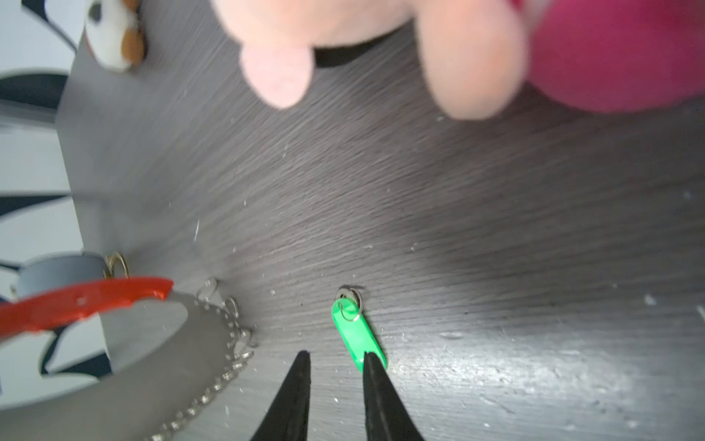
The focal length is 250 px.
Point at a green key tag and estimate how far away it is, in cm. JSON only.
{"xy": [358, 339], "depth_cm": 14.9}
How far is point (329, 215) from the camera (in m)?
0.157
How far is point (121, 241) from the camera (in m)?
0.370
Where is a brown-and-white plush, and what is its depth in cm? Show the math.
Location: (114, 34)
Edge pixels: (85, 36), (143, 36)
Size in pixels = 143 - 85 = 58 px
Real size ≈ 6.1 cm
Distance from the camera = focal length × real size / size in pixels = 250 × 6.1 / 58 = 26.3 cm
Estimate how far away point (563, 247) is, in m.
0.097
